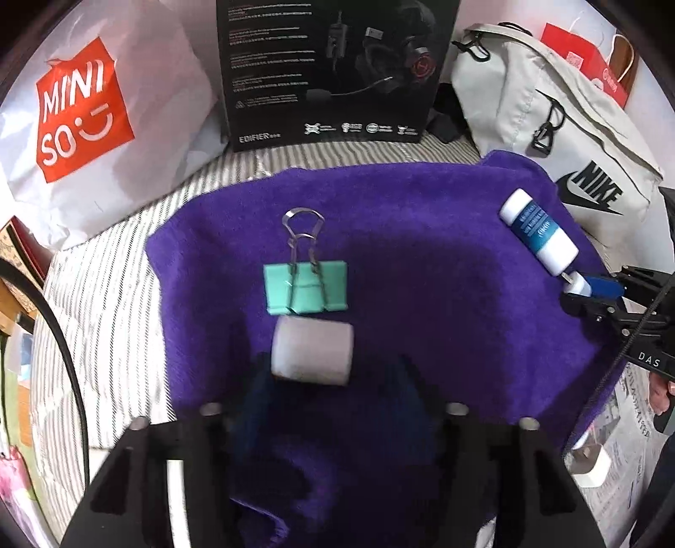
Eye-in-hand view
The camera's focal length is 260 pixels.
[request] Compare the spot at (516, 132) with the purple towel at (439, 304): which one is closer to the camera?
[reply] purple towel at (439, 304)
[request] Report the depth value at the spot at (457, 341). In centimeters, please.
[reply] 13.6
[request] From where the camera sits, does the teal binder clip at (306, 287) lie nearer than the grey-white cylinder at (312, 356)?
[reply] no
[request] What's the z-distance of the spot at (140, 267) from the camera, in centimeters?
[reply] 15.2
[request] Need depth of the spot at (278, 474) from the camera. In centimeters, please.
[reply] 9.7
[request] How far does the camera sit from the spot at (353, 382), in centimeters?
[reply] 12.2
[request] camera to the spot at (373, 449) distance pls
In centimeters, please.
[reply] 10.7
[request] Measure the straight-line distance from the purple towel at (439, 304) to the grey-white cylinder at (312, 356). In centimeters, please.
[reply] 8.7
